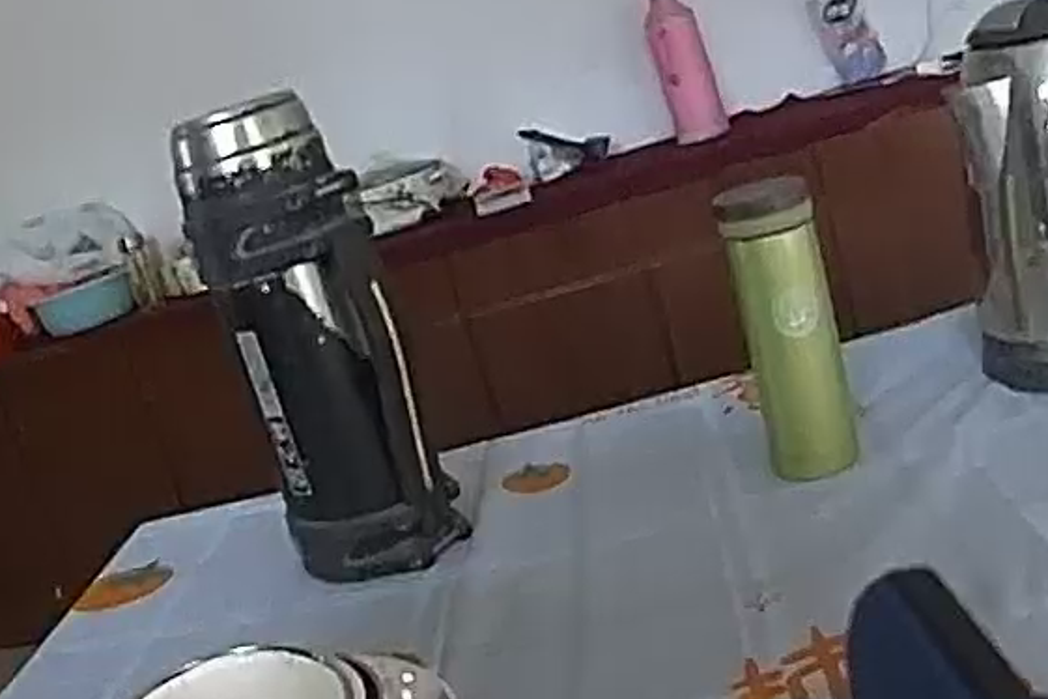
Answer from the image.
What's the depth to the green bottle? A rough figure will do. Roughly 67 cm.
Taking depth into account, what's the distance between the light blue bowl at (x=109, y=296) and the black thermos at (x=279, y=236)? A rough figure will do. Roughly 216 cm.
